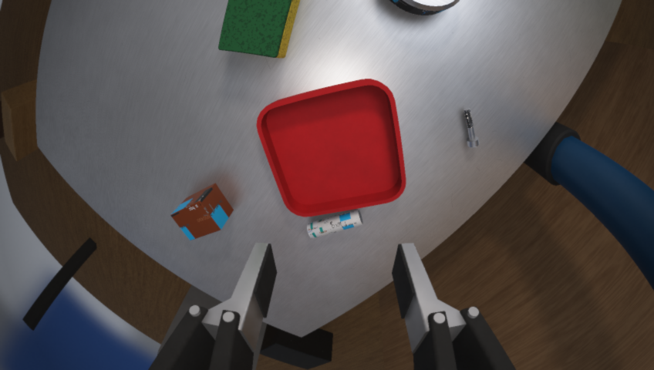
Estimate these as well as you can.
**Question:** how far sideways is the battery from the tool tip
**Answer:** From here, 0.2 cm to the right.

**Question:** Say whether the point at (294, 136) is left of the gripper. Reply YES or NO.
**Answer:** YES

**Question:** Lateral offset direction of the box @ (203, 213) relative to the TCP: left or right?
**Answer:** I'm going with left.

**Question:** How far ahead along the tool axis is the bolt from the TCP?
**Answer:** Around 15.3 cm to go.

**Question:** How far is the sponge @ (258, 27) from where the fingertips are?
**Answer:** I estimate 19.8 cm.

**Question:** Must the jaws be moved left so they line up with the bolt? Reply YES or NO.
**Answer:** NO

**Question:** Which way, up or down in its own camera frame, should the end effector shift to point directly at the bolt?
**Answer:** I'd say up.

